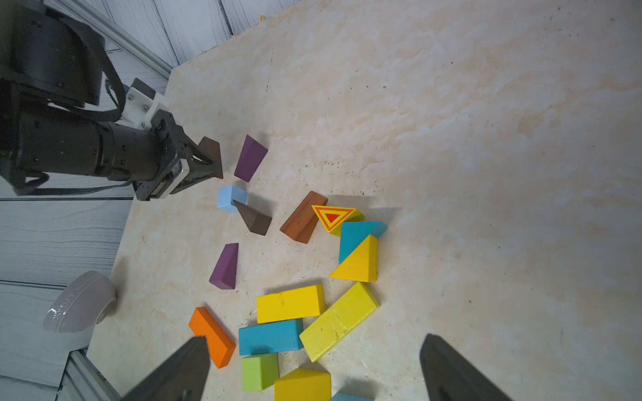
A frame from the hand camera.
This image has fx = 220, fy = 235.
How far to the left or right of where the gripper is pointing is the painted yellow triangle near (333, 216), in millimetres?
15 mm to the right.

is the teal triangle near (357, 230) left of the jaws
No.

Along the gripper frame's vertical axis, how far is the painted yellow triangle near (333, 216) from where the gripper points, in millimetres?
21 mm down.

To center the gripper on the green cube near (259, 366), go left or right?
Left.

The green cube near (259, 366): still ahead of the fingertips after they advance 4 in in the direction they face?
No.

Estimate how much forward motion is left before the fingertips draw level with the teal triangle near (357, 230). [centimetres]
Approximately 13 cm.

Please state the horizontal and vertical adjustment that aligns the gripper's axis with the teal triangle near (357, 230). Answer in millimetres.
39 mm to the right / 24 mm down.

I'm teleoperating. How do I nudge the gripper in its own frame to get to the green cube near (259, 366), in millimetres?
63 mm to the left / 157 mm down / 84 mm forward.

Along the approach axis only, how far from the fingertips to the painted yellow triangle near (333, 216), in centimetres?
Approximately 15 cm.

